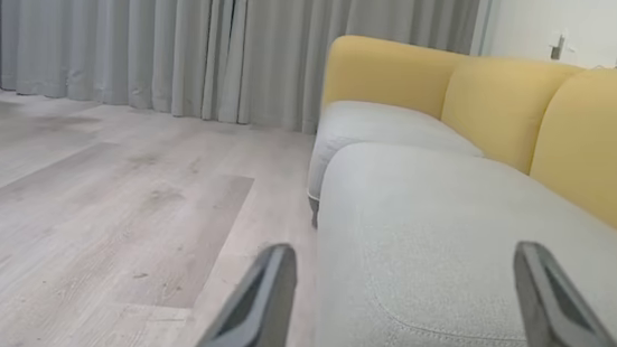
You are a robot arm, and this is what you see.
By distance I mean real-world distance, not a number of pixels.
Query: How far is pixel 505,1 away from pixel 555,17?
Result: about 2.5 ft
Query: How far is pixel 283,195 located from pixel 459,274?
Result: about 5.1 ft
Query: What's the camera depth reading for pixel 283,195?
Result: about 7.1 ft
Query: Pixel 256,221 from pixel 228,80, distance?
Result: about 6.5 ft
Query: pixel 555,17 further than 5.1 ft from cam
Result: yes
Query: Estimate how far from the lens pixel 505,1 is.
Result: about 9.8 ft
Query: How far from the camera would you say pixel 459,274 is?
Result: about 2.1 ft
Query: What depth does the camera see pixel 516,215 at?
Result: about 2.9 ft
